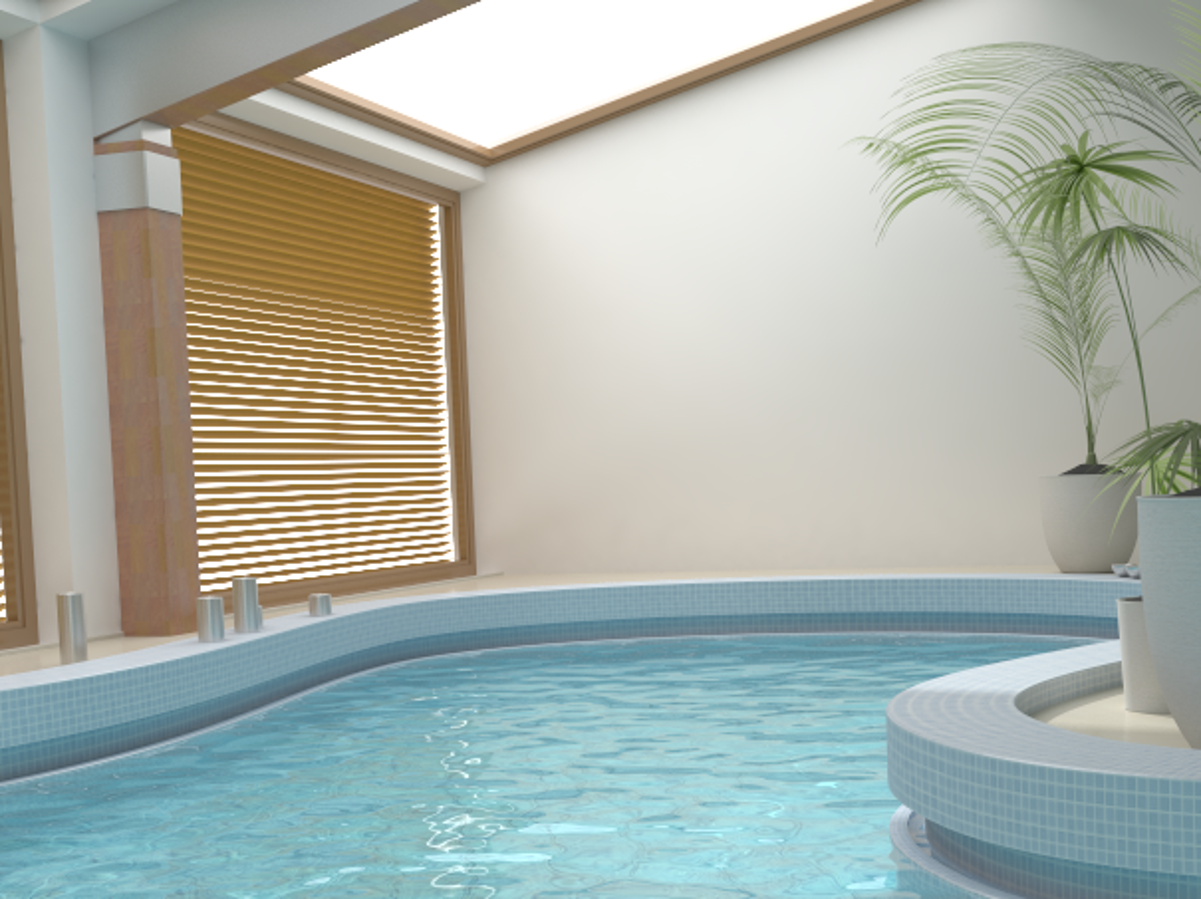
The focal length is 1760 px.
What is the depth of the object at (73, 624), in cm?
766.8
